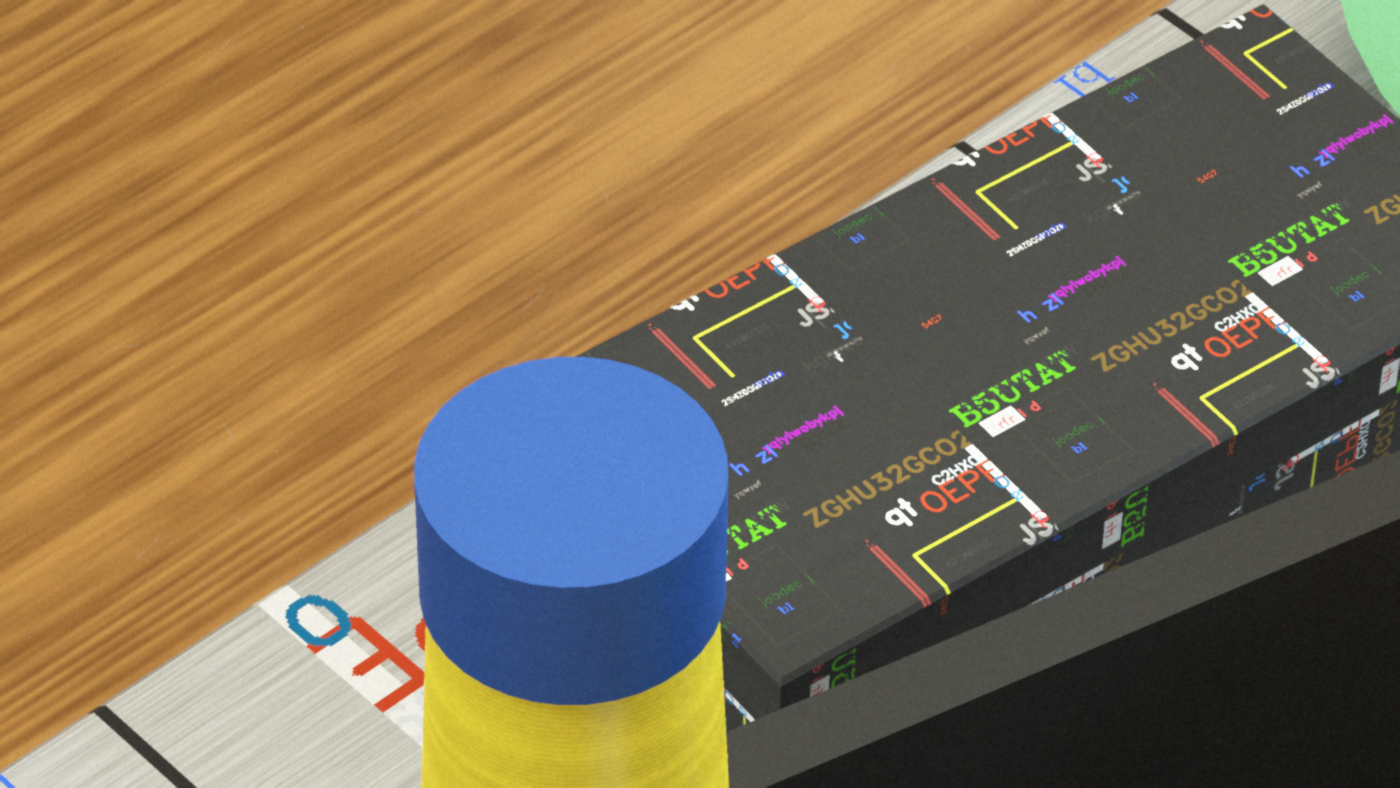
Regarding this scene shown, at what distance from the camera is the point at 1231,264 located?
80.1cm

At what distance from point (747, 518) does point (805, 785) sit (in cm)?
7.9

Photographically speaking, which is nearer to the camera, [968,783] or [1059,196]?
[968,783]

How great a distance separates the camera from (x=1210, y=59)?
832mm

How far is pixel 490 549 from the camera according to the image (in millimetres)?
508

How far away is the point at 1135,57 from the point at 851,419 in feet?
0.459

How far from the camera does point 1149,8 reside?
6.747 feet

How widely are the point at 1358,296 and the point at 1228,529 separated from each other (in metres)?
0.087

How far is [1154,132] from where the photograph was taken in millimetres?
821

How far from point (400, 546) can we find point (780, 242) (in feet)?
3.786

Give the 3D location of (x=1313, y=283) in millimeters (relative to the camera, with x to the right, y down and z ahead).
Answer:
(91, -16, 799)

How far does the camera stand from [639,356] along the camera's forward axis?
2.583 ft

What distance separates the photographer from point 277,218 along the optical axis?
77.70 inches

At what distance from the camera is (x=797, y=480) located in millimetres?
771

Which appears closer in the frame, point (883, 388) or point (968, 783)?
point (968, 783)

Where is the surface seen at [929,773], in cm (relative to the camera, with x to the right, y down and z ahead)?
(3.0, 5.0, 70.7)

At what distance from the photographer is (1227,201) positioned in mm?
811

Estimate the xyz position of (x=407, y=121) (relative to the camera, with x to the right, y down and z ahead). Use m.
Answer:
(-0.109, -0.101, 2.010)

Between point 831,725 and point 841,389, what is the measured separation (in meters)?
0.096

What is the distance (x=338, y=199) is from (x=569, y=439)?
1.470m
